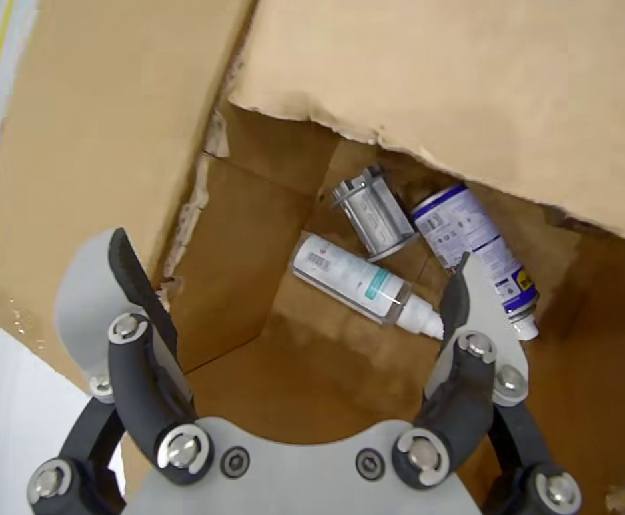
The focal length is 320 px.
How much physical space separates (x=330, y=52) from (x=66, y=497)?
16.5 centimetres

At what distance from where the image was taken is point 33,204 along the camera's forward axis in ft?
0.541

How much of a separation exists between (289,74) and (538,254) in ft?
0.719

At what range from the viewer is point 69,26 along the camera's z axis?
0.497 ft

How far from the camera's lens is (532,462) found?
8.1cm

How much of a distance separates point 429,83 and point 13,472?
9.682 feet

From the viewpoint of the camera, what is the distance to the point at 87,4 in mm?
148

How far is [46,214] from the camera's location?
0.164 metres

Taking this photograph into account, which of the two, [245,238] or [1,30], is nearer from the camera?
[245,238]

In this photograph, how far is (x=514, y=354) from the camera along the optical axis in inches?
3.41

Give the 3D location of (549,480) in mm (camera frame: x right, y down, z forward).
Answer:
(59, 56, 79)

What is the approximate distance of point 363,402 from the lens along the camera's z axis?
0.934ft

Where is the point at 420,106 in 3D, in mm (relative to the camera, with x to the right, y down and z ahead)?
(40, -56, 117)

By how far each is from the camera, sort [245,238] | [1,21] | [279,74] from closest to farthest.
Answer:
[279,74]
[245,238]
[1,21]

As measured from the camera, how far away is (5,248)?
0.172 meters

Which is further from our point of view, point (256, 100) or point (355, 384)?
point (355, 384)

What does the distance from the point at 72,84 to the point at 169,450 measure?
0.607 ft
